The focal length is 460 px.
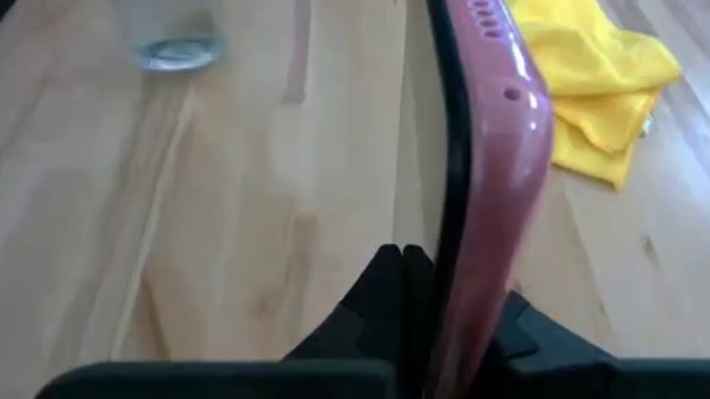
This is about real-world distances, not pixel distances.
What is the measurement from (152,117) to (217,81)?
5.9 cm

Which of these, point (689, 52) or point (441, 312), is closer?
point (441, 312)

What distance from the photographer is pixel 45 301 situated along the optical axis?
28.4cm

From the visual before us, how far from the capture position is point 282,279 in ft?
0.929

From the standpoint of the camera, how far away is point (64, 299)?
28.4 cm

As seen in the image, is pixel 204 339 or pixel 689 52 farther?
pixel 689 52

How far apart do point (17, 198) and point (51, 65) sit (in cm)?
14.3

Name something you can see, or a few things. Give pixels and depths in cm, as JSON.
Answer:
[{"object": "phone", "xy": [481, 107], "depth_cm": 5.3}]

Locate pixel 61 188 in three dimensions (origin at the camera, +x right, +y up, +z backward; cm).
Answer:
(-20.3, 0.8, -33.2)

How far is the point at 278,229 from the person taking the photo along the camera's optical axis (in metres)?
0.304

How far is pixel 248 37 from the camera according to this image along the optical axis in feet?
1.383

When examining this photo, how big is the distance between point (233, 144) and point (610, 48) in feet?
0.988

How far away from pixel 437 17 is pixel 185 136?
0.320 metres

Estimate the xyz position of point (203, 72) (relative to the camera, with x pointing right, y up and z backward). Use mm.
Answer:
(-127, 107, -396)

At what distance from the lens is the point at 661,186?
1.003ft

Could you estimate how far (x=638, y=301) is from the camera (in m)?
0.261

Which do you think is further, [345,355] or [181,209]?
[181,209]

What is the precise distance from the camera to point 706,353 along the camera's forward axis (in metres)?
0.243
